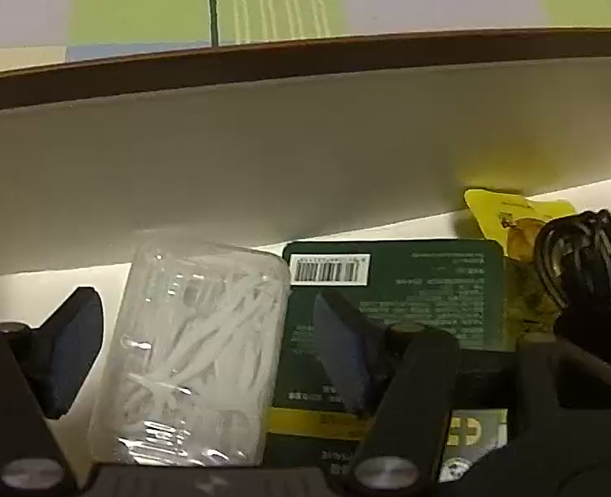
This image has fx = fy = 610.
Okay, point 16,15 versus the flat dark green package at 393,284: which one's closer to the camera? flat dark green package at 393,284
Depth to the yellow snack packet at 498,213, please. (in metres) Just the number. 0.251
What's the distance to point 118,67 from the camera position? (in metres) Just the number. 0.135
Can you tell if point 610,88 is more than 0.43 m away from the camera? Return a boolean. False
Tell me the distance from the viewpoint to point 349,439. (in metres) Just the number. 0.206
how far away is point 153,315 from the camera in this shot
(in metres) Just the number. 0.203
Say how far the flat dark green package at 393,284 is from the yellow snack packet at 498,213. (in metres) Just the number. 0.061
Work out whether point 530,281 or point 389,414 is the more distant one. point 530,281
